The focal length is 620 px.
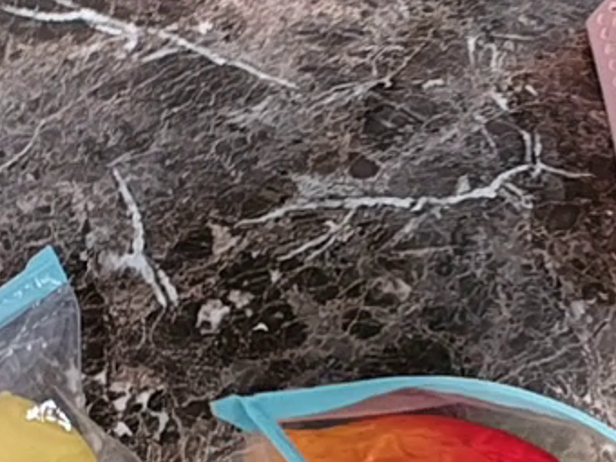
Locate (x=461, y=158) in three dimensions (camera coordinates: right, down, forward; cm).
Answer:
(8.6, -4.2, 34.3)

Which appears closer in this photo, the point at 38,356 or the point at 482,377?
the point at 38,356

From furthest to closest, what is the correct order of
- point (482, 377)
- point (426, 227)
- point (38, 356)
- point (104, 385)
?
1. point (426, 227)
2. point (482, 377)
3. point (104, 385)
4. point (38, 356)

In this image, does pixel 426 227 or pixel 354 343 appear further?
pixel 426 227

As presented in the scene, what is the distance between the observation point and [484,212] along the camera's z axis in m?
0.334

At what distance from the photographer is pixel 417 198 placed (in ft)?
1.063

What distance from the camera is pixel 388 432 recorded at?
0.175 m

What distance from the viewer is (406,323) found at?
29.4cm

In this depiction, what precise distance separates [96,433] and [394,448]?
131 millimetres

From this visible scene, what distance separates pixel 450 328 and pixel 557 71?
8.49 inches

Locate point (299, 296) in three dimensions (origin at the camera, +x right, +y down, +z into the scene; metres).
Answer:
(-0.004, 0.030, 0.285)

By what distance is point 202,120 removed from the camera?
307mm

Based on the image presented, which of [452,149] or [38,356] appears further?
[452,149]

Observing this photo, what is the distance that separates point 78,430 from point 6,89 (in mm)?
171

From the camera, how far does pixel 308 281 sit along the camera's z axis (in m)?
0.289

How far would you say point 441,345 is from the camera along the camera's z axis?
0.967 feet

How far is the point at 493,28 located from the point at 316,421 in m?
0.316

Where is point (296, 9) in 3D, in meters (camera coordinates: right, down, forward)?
(-0.009, -0.130, 0.352)

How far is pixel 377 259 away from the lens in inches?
11.94

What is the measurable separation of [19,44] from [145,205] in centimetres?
11.8

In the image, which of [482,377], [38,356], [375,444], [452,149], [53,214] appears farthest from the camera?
[452,149]

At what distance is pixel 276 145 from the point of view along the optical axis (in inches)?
12.30

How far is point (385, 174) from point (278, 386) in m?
0.125
